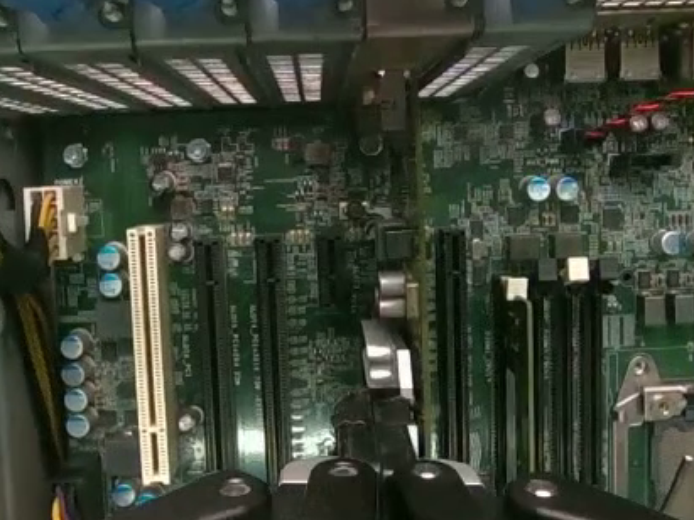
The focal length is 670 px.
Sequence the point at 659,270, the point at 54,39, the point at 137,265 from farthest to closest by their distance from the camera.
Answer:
the point at 659,270, the point at 137,265, the point at 54,39

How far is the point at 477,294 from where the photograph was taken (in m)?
0.233

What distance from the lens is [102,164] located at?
0.728 ft

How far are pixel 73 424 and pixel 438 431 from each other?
12.5 cm

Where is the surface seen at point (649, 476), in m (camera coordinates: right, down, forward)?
(0.107, 0.077, 0.242)

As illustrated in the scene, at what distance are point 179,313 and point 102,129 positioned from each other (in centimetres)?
6.8

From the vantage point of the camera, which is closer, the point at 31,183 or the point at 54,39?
the point at 54,39

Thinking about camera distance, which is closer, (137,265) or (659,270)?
(137,265)

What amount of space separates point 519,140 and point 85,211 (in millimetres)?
150

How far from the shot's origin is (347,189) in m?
0.227

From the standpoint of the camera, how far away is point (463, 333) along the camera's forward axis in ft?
0.759

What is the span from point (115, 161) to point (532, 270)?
0.145m

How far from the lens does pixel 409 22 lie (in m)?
0.116

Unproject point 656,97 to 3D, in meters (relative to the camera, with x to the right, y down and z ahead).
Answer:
(0.104, -0.055, 0.222)

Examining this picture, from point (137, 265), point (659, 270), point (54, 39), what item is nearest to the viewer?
point (54, 39)

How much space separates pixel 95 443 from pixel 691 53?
0.232 meters

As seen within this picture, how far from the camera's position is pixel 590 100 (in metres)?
0.223

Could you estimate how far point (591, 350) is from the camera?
235mm

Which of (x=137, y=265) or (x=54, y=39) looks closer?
(x=54, y=39)

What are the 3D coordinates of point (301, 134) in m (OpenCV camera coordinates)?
(-0.016, -0.043, 0.224)

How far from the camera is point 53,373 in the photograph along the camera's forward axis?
222mm

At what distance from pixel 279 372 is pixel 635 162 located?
141 mm

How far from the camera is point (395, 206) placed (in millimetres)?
228
